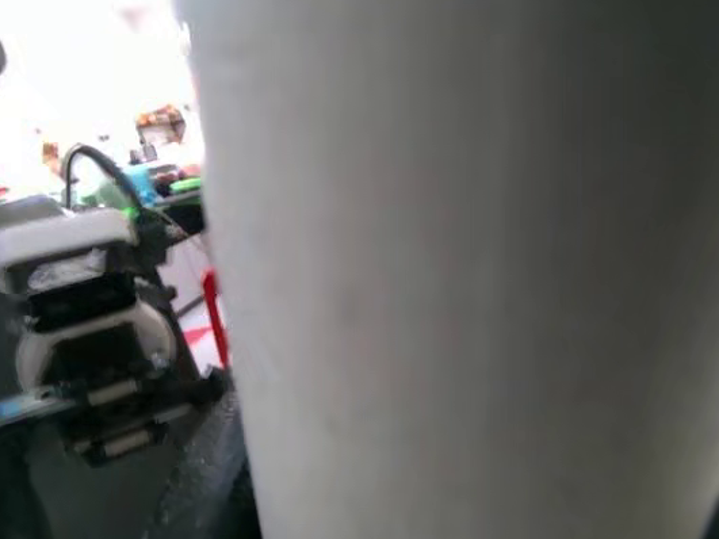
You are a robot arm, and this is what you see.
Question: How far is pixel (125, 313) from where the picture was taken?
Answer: 227 millimeters

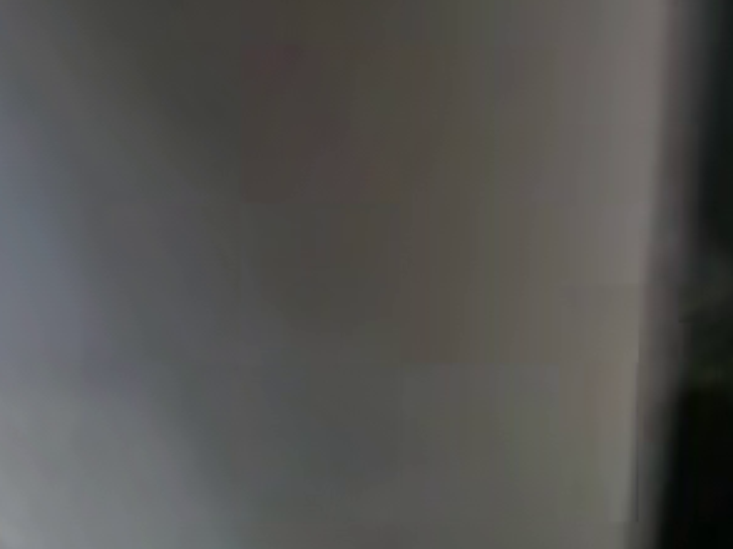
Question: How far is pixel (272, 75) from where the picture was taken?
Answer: 46 millimeters

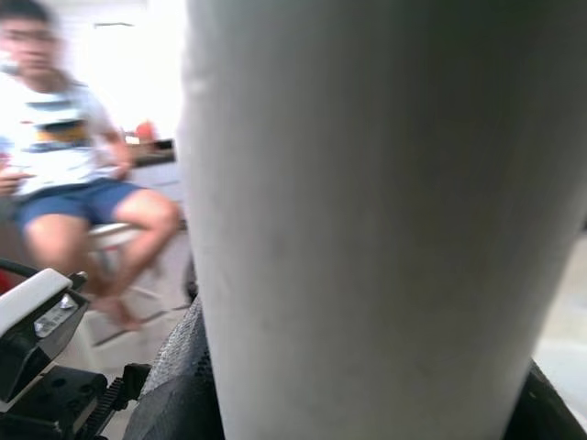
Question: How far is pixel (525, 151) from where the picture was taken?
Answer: 43 millimeters

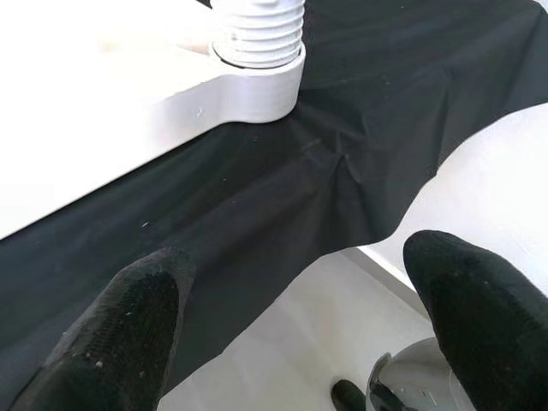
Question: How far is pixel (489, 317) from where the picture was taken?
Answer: 69 millimeters

